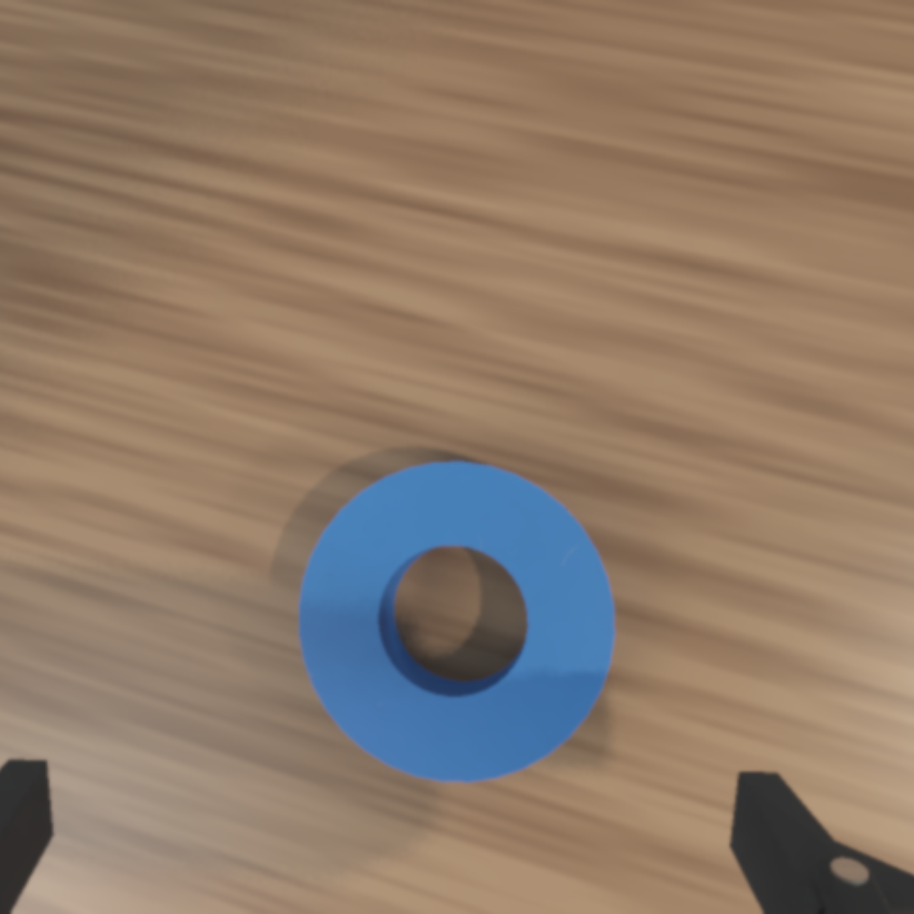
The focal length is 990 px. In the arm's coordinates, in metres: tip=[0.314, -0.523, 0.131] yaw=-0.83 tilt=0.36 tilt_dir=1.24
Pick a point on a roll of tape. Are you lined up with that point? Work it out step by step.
Roll of tape: pixel (417, 699)
Going straight down, the gripper lands at: (435, 733)
Offset right in the image ≈ -0.004 m
Offset up in the image ≈ 0.008 m
Image right, in the arm's axes = (cos(yaw), sin(yaw)) = (cos(-0.83), sin(-0.83)) = (0.675, -0.738)
Image up, in the arm's axes = (-sin(yaw), cos(yaw)) = (0.738, 0.675)
Move = offset right × image right + offset up × image up = -0.004 × (0.675, -0.738) + 0.008 × (0.738, 0.675) = (0.003, 0.008) m
Goal = tip + move = (0.314, -0.523) + (0.003, 0.008) = (0.317, -0.515) m
Length of the move = √(0.003² + 0.008²) = 0.009 m
Lined up (within 0.02 m)? 0.009 < 0.02, so yes
